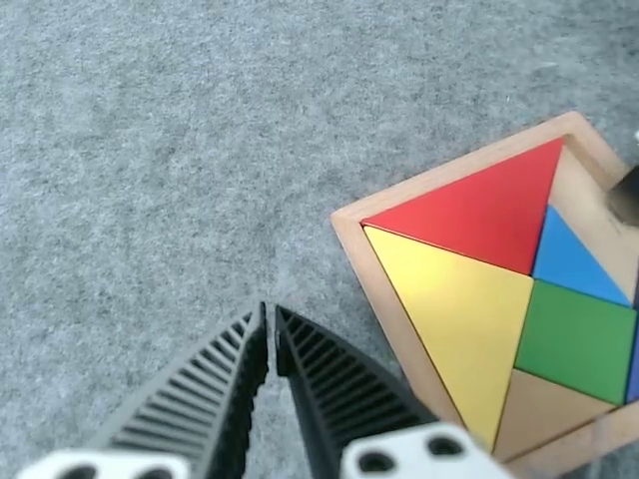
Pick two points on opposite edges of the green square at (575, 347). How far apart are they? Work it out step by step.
True span ≈ 3.6 cm
Opposite edges: (564, 385), (592, 297)
Span in the image = √((592 − 564)² + (385 − 297)²) = 92 px
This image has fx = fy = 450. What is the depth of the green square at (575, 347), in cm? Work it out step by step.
Depth = focal length × true span ÷ span in the image = 450 × 3.6 ÷ 92 = 17.6 cm
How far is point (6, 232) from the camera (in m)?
0.228
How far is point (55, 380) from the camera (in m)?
0.195
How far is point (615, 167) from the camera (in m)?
0.196
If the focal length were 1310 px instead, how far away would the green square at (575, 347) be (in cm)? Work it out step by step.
Depth = focal length × true span ÷ span in the image = 1310 × 3.6 ÷ 92 = 51.3 cm
